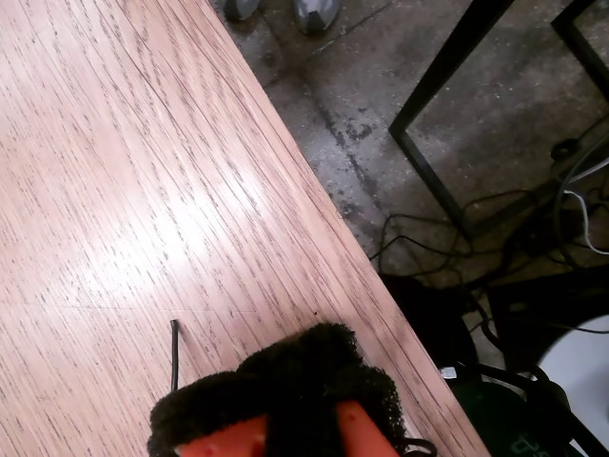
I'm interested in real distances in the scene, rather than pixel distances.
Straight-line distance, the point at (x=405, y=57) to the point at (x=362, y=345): forty-five centimetres.
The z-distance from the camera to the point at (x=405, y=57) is forty-three centimetres.
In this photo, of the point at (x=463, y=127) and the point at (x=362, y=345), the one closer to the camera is the point at (x=362, y=345).
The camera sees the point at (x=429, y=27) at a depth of forty-three centimetres.
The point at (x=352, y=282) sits ten centimetres from the camera.
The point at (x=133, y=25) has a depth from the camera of ten centimetres.
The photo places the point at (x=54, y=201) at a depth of ten centimetres.
